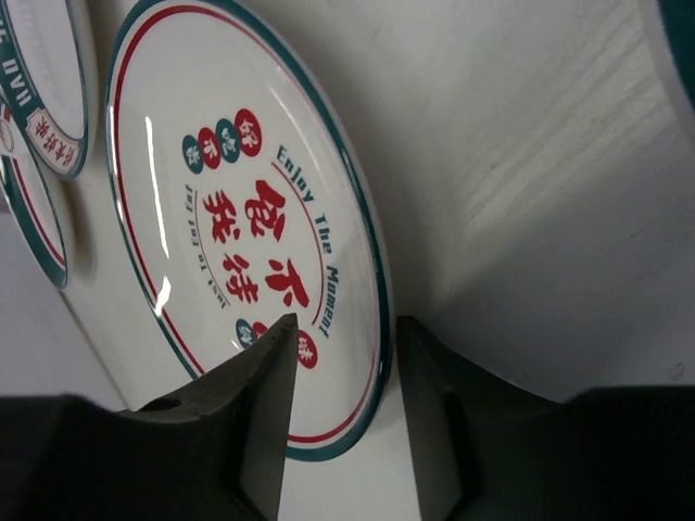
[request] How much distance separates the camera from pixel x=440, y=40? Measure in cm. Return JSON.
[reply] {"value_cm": 11.1}
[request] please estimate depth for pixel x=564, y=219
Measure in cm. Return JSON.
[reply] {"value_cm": 10.4}
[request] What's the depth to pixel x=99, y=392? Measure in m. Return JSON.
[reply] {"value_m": 0.506}
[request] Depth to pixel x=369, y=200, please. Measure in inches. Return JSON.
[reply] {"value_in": 4.9}
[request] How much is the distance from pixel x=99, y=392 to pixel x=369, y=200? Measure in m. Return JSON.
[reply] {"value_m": 0.521}
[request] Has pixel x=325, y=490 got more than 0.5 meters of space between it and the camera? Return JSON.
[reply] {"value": false}
